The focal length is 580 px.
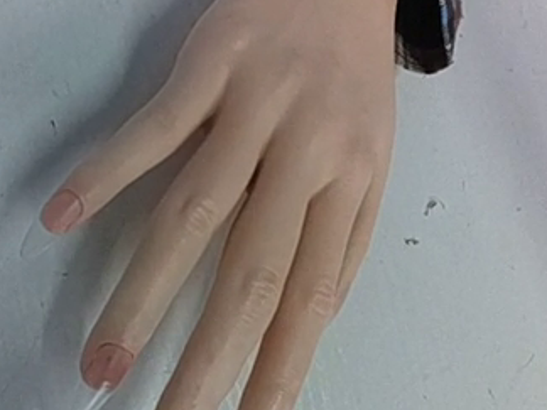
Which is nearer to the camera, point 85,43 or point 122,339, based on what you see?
point 122,339

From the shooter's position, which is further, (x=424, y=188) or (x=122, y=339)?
(x=424, y=188)

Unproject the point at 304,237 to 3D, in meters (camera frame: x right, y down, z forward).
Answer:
(0.008, 0.009, 0.155)

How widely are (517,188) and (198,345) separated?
0.203m

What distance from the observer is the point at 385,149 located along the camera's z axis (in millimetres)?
187

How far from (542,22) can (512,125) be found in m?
0.101

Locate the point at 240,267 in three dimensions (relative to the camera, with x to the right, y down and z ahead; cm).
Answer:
(-0.8, 1.5, 14.1)

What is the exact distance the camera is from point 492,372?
0.241m

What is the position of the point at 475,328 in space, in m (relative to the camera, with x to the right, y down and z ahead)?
(0.089, 0.053, 0.239)

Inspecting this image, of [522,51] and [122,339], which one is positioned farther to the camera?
[522,51]

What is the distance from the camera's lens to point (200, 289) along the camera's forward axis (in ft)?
0.552

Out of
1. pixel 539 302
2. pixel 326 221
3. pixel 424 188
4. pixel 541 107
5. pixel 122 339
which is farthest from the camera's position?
pixel 541 107

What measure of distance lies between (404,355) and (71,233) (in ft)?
0.434

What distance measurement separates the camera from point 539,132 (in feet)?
0.975

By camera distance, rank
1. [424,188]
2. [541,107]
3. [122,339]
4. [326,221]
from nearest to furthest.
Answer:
1. [122,339]
2. [326,221]
3. [424,188]
4. [541,107]

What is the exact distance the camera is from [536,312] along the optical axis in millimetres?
267

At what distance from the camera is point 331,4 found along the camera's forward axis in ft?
0.556

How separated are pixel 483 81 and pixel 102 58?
19.3 centimetres

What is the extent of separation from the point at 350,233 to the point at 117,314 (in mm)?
71

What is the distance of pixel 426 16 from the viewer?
0.217 meters

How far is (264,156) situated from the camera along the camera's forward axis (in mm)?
151

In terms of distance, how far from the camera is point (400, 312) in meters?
0.216

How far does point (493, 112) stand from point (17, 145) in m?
0.225
